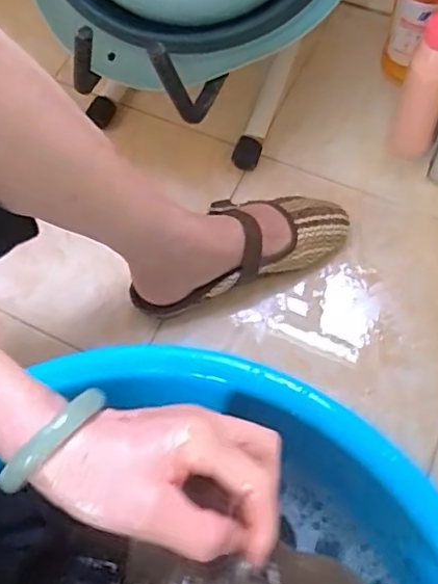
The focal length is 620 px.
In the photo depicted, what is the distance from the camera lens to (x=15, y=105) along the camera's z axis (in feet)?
1.340

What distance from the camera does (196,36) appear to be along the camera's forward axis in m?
0.588

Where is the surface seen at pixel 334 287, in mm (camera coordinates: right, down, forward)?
(124, -9, 664)

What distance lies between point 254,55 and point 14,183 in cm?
29.6

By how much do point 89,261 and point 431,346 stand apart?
1.247 feet

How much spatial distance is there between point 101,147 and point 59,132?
4.5 centimetres

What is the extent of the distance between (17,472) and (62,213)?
0.233 m

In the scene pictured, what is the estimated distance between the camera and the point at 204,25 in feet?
1.932

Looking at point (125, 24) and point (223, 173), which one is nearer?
point (125, 24)

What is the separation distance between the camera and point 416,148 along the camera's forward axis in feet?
2.292

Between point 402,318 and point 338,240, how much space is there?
0.343 feet

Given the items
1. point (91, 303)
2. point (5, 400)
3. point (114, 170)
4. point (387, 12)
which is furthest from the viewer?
point (387, 12)

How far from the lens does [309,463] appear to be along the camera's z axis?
0.494 metres

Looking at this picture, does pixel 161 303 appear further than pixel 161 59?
Yes

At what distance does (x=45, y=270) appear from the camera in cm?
70.9

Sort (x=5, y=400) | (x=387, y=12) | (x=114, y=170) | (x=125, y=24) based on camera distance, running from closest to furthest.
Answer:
(x=5, y=400) → (x=114, y=170) → (x=125, y=24) → (x=387, y=12)

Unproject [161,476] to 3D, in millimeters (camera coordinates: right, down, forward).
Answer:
(-28, 90, 325)

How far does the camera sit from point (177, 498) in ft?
1.063

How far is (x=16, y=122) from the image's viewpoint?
415 mm

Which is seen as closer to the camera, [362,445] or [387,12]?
[362,445]

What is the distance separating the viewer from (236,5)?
57.7 centimetres

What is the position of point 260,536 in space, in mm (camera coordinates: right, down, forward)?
(22, 124, 338)

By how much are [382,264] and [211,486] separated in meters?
0.392
